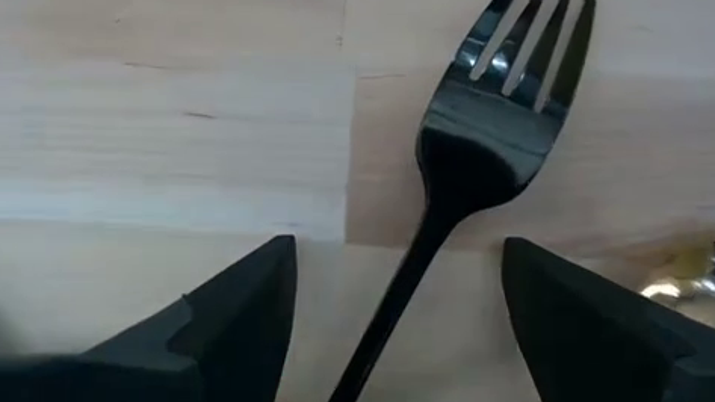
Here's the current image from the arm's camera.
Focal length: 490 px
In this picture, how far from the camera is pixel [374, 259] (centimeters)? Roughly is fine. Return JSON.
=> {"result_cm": 11}
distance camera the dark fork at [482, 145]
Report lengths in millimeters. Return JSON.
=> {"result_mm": 101}
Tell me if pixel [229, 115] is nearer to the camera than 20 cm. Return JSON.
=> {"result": true}
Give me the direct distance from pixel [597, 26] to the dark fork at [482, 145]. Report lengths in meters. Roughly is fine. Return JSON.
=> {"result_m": 0.04}
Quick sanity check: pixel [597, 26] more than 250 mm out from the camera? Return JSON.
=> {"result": false}
